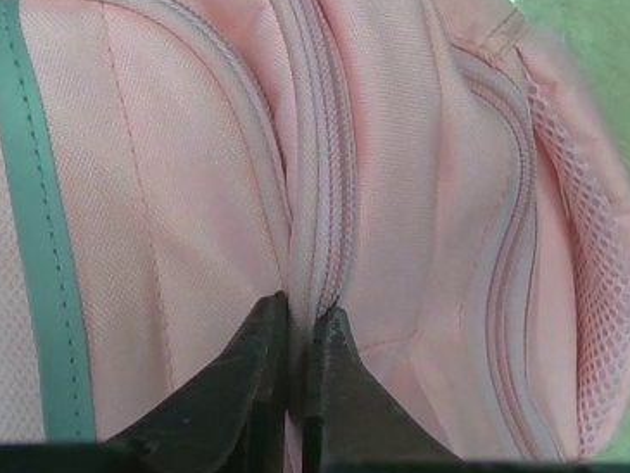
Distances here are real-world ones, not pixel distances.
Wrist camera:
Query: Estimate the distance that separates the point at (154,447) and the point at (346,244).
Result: The Euclidean distance from the point at (154,447) to the point at (346,244) measures 8.3 cm.
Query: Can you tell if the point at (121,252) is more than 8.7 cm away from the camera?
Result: yes
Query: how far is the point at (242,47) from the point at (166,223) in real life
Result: The vector from the point at (166,223) to the point at (242,47) has a length of 4.6 cm.
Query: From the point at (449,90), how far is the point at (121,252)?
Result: Measured in 3D, the distance from the point at (449,90) to the point at (121,252) is 8.9 cm.
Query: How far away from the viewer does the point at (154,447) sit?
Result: Along the camera's viewing axis, the point at (154,447) is 7.5 cm out.
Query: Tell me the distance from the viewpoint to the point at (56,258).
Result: The camera's distance to the point at (56,258) comes out to 16.5 cm.
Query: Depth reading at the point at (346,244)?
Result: Along the camera's viewing axis, the point at (346,244) is 15.1 cm out.
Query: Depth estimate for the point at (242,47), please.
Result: The camera depth at the point at (242,47) is 16.1 cm.
